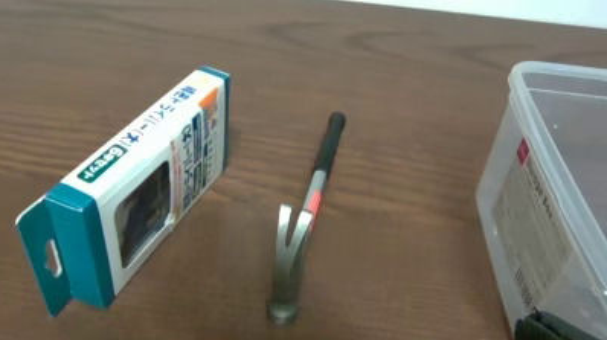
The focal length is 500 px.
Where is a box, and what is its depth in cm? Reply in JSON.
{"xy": [93, 227], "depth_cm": 22.4}
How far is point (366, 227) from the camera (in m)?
0.321
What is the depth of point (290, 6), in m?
0.572
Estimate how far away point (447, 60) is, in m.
0.500
